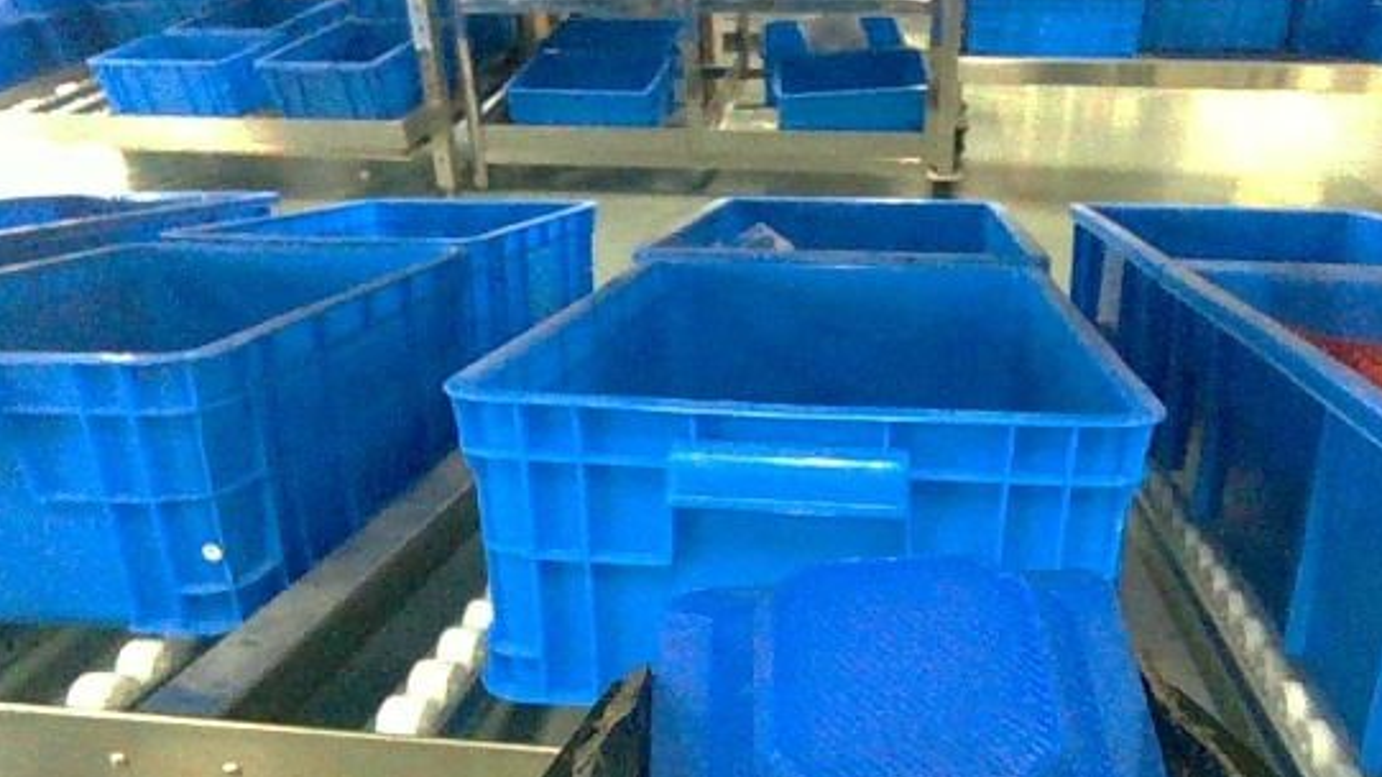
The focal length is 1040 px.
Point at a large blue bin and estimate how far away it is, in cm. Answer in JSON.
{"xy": [726, 218], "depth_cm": 123.5}
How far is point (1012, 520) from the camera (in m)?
0.460
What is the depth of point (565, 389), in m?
0.607
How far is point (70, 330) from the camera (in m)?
0.867
